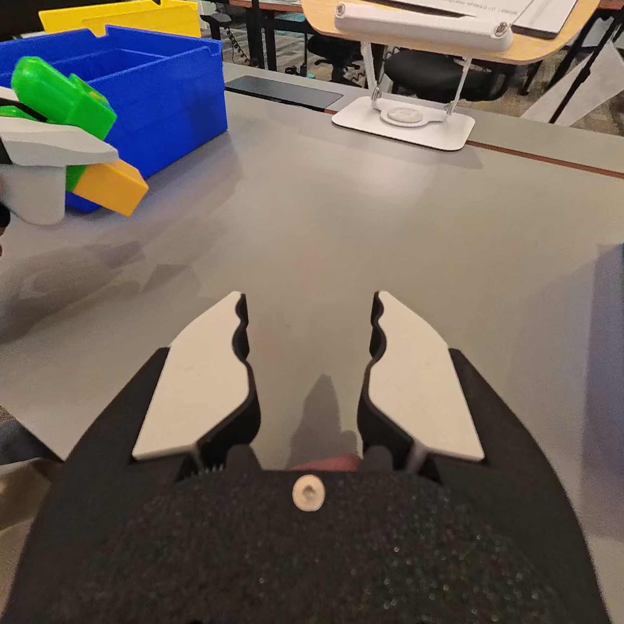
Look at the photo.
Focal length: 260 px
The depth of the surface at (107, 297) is 22.4 cm.
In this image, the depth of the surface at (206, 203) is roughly 30.9 cm.
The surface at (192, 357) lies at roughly 8.5 cm from the camera.
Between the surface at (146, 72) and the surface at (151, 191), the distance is 11.8 cm.
